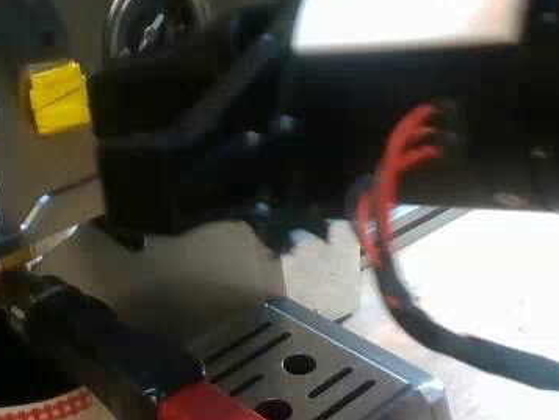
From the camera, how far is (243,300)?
0.562 metres

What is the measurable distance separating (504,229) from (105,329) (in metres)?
0.493

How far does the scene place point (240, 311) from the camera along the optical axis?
555 mm

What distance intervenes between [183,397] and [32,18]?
12.4 centimetres

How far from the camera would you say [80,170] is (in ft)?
1.027

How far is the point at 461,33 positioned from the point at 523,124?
0.077ft

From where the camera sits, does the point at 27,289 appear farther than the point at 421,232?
No

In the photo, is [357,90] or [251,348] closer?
[357,90]

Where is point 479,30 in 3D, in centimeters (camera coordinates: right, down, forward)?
(4.2, -3.8, 20.4)

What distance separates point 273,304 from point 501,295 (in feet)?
0.613

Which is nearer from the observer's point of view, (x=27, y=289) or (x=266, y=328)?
(x=27, y=289)

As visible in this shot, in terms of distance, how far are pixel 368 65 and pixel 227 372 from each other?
31.7cm

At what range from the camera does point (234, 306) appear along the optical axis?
557 mm

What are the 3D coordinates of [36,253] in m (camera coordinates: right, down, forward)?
(-0.084, 0.015, 0.323)

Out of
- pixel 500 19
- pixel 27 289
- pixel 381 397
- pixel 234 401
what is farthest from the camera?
pixel 381 397

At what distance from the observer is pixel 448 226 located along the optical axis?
0.753 metres

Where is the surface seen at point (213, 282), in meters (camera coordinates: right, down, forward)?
(-0.038, 0.042, 0.548)

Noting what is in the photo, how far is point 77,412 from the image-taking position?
35.4 cm

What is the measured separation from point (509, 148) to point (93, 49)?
0.151 m

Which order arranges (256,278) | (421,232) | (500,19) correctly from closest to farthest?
(500,19) < (256,278) < (421,232)

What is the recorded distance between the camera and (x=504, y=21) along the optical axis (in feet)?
0.667

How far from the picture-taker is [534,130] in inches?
8.15

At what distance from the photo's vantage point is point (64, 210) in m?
0.312
